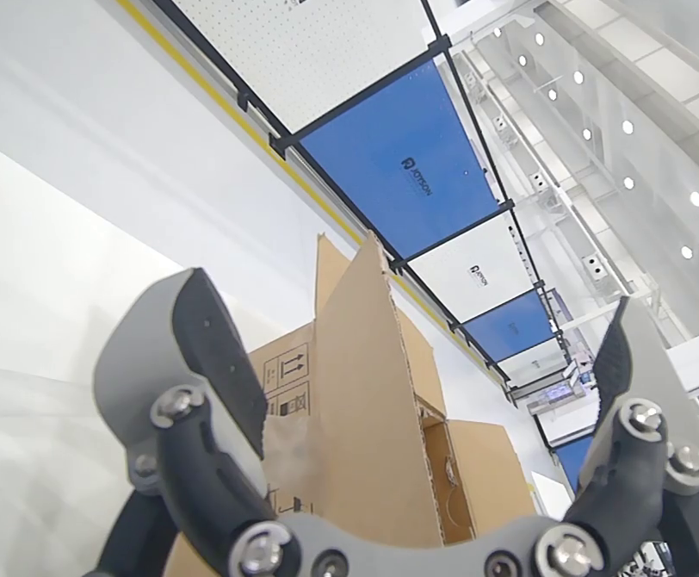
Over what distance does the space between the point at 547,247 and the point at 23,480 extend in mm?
8909

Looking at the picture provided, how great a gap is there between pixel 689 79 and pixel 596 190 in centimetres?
272.5

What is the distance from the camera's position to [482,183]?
2.90 m

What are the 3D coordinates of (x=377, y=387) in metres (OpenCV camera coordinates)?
(0.016, 0.057, 0.238)

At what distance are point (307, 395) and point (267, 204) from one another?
1.88m

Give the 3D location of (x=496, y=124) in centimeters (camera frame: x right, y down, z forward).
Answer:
(317.7, -359.8, 853.4)

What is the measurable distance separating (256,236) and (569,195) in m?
8.49

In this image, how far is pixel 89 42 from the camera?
1.50 meters

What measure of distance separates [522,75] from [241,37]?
29.732ft

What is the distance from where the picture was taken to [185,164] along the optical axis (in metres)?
1.67

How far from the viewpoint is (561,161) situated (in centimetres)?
845.1

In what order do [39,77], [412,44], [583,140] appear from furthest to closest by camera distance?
1. [583,140]
2. [412,44]
3. [39,77]

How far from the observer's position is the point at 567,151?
8.50 metres

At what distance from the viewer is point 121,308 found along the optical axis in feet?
1.38

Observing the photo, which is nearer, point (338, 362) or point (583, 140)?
point (338, 362)

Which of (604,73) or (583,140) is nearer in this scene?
(604,73)

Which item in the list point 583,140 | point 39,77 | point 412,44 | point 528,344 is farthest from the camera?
point 583,140

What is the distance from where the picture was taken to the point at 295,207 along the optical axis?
2.38 meters

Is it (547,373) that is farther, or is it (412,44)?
(547,373)

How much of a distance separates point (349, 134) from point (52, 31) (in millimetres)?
1491

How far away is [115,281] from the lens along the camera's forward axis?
16.79 inches

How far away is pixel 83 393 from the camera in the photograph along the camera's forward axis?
0.36 m

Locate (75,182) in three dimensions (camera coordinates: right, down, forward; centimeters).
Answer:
(-74.3, -29.0, 120.5)
